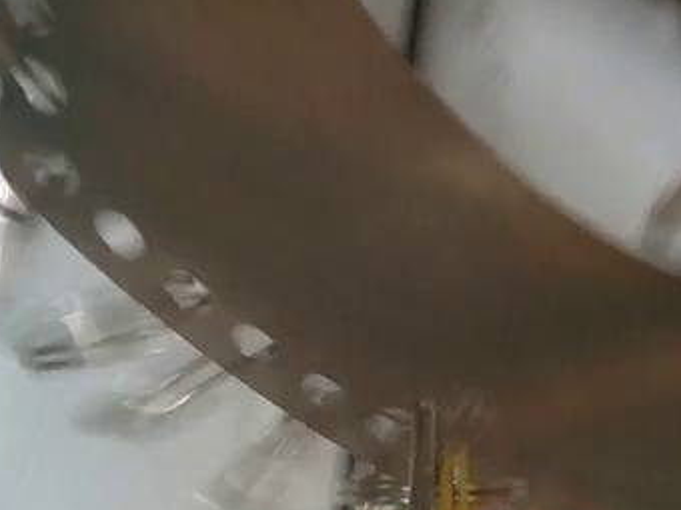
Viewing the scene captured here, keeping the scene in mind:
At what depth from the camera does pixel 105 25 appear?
15.0 cm

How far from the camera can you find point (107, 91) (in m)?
0.148

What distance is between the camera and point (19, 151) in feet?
0.493

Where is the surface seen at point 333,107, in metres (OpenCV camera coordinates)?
(-0.001, -0.026, 0.148)

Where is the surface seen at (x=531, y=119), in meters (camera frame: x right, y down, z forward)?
(0.039, -0.027, 0.160)

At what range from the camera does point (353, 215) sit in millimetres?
144

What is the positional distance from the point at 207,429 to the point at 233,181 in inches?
1.79

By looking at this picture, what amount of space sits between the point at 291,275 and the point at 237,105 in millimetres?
32

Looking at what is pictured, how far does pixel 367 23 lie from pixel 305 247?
44 mm

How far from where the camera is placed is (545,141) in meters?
0.159

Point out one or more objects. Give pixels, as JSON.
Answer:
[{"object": "keyring", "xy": [395, 263]}]

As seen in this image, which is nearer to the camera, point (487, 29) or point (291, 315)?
point (291, 315)

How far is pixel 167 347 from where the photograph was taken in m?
0.150

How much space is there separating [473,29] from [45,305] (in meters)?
0.099

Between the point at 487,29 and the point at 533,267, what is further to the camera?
the point at 487,29

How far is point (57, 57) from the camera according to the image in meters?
0.150

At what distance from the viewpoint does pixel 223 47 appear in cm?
14.9
